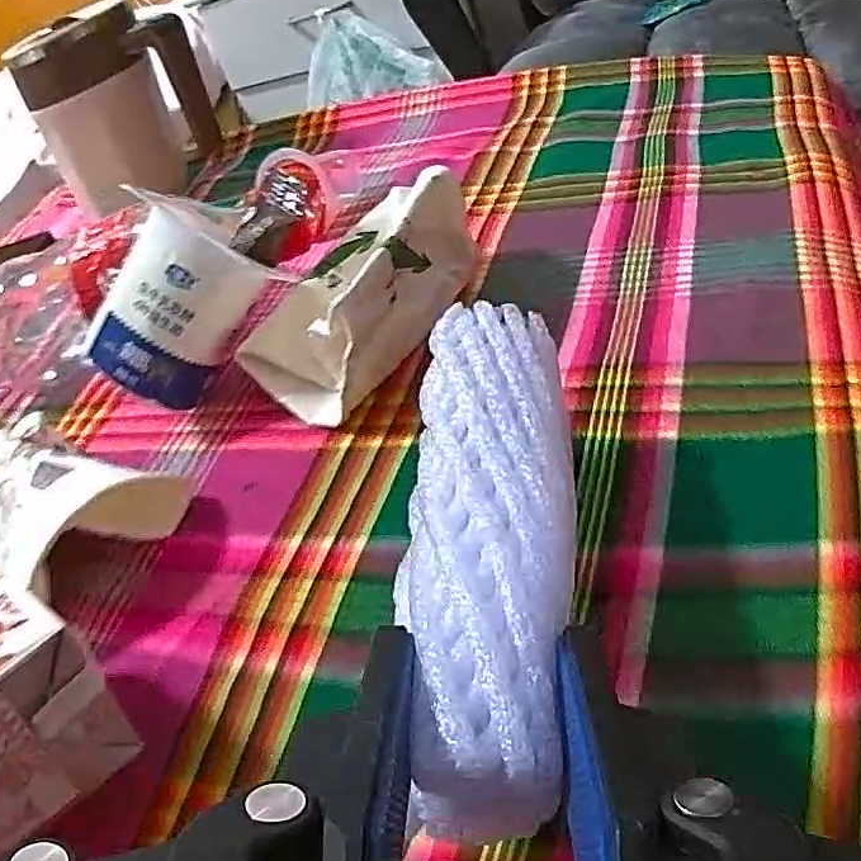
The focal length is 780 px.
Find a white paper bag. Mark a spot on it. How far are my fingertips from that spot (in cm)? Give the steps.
Where the fingertips would meet: at (478, 673), depth ≈ 12.9 cm
White paper bag: at (375, 296), depth ≈ 21.8 cm
Forward = object depth − fingertip depth = 21.8 − 12.9 = 8.9 cm
Right of the fingertips ≈ -2.8 cm
Down from the fingertips ≈ -8.3 cm
Distance = √(forward² + right² + down²) = √(8.9² + (-2.8)² + (-8.3)²) = 12.5 cm
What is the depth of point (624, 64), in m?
0.388
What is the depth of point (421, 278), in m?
0.242
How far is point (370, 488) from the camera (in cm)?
21.5
